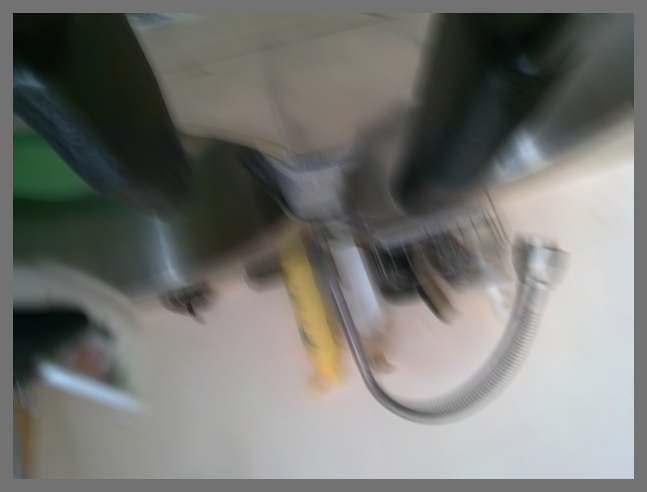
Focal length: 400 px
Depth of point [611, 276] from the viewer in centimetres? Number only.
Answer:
66.2
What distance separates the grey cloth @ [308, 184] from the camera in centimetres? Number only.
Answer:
33.9
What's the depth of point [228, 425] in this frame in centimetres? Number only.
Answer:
58.1
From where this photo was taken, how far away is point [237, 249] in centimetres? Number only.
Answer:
51.3
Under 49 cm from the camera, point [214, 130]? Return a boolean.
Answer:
True
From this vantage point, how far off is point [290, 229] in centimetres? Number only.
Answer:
47.1
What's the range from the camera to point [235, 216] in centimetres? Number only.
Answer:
50.2
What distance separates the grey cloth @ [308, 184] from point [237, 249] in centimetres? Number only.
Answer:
20.8
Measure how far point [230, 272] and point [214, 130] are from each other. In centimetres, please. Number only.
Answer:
37.2
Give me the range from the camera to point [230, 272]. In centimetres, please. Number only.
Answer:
57.1
